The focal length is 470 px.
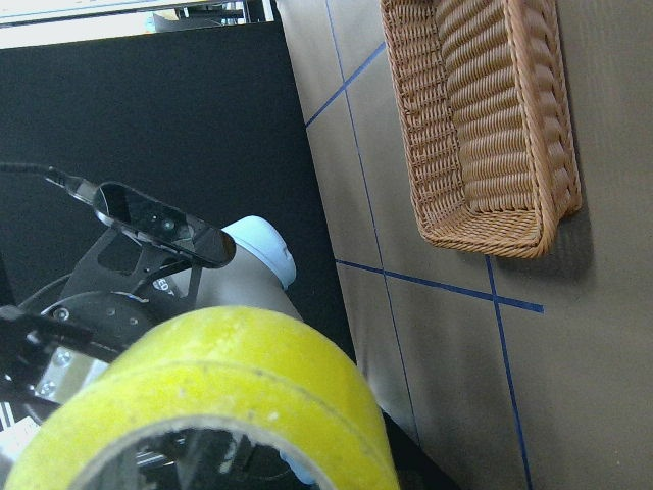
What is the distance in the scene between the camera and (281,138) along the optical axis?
1.37 m

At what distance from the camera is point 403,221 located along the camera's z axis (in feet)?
2.79

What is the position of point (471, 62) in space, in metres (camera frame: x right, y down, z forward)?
(0.163, -0.205, 0.534)

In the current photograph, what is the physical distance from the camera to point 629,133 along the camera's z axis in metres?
0.38

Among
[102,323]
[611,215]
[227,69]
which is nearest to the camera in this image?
[102,323]

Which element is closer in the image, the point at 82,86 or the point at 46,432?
the point at 46,432

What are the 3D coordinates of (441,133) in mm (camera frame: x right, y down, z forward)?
(144, -140, 600)

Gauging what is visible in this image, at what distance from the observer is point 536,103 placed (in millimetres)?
388

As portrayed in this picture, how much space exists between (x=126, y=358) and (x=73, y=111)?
1343 mm

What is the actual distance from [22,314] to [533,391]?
0.56 metres

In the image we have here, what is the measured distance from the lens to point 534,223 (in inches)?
18.44

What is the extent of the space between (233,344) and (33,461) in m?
0.05

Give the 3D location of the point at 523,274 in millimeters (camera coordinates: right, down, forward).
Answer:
(229, 36, 550)

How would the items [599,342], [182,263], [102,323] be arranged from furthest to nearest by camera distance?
[599,342], [182,263], [102,323]

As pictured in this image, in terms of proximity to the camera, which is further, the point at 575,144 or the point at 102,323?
the point at 575,144

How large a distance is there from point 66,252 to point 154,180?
296 millimetres

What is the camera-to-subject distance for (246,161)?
1.35 metres

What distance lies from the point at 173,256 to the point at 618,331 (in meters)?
0.40

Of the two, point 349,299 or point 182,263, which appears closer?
point 182,263

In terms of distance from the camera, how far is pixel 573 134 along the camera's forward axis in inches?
16.94

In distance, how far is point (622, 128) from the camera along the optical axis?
38.1 centimetres

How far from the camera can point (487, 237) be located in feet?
1.67

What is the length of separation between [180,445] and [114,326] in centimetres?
13.5
